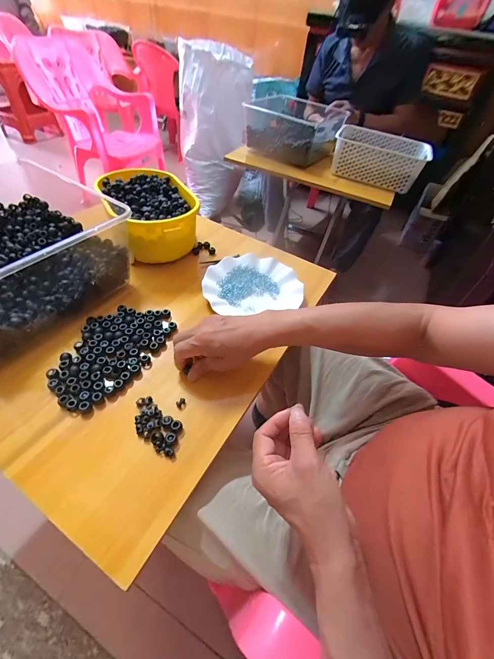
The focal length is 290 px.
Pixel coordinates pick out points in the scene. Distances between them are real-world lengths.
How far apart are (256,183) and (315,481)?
2027 mm

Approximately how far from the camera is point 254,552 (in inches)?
12.57

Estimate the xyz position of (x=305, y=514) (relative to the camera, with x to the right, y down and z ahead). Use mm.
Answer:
(50, 157, 244)

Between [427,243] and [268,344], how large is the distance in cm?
181.7

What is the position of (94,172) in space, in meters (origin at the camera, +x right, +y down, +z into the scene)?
(-0.805, -0.829, 1.519)

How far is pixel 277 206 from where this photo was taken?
1.373 metres

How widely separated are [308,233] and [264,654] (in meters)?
1.641

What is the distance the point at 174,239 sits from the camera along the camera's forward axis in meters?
0.541

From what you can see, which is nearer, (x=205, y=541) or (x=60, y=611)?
(x=205, y=541)

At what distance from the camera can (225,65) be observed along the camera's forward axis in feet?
4.268

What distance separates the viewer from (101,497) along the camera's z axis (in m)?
0.316

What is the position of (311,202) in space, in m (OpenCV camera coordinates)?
(0.443, -0.867, 1.961)

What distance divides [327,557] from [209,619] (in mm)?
613

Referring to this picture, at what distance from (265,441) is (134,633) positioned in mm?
636

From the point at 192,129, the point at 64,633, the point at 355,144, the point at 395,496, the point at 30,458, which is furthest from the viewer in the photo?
the point at 192,129

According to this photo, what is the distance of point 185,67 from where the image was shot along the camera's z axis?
139.1 cm

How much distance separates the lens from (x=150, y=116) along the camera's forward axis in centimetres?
164.9

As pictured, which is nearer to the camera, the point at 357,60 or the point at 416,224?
the point at 357,60

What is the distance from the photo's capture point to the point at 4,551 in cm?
65.5

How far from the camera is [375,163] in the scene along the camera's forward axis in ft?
3.149

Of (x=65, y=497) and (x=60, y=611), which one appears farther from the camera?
(x=60, y=611)

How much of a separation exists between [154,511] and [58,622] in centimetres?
57.1

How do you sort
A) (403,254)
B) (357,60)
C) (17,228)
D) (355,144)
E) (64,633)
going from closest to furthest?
(17,228)
(64,633)
(355,144)
(357,60)
(403,254)
